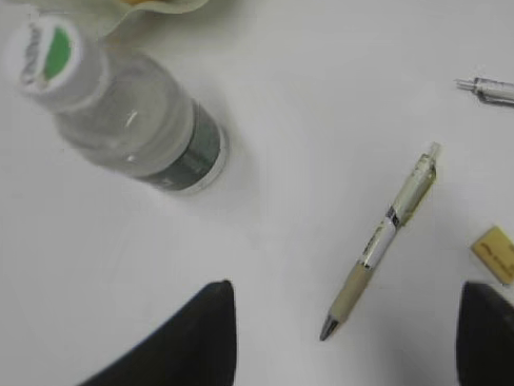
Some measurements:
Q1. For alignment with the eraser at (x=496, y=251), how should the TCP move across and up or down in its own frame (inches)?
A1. Move the gripper 3.9 inches to the right and 3.4 inches down.

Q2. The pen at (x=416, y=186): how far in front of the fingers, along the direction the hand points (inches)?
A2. 8.7 inches ahead.

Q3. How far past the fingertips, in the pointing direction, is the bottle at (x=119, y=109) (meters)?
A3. The bottle at (x=119, y=109): 0.137 meters.

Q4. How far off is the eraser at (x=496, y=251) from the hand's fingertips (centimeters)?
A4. I estimate 23.3 centimeters.

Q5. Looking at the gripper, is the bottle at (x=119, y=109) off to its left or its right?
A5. Should be left.

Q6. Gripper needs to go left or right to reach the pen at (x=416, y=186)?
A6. Right, that's it.

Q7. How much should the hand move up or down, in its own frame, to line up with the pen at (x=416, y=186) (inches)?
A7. In gripper coordinates, the vertical correction needed to align with the pen at (x=416, y=186) is 2.0 inches down.

